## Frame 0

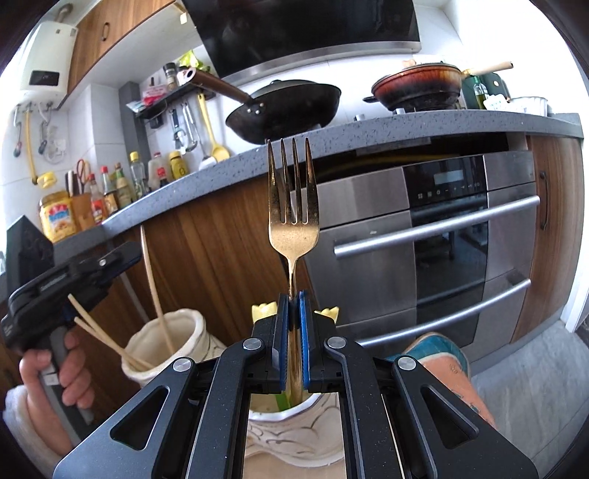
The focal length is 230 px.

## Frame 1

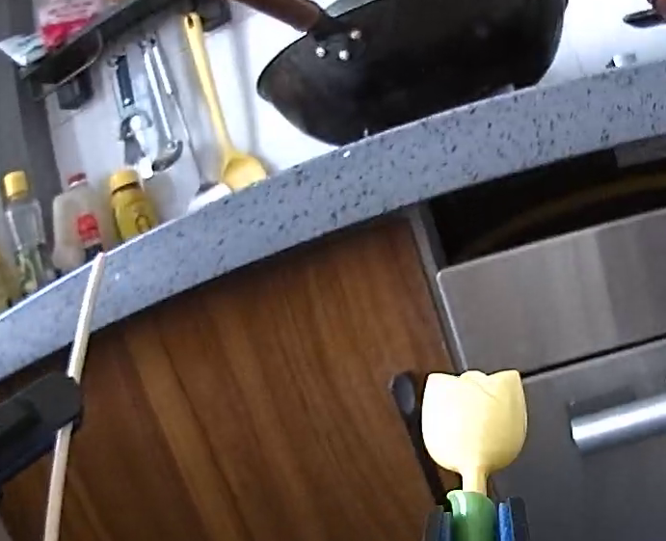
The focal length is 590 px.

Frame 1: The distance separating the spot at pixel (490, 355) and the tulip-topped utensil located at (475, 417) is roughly 0.222m.
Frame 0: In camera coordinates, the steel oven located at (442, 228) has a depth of 0.316m.
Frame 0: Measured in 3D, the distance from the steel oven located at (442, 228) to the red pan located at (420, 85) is 0.426m.
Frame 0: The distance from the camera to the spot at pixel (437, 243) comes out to 0.370m.
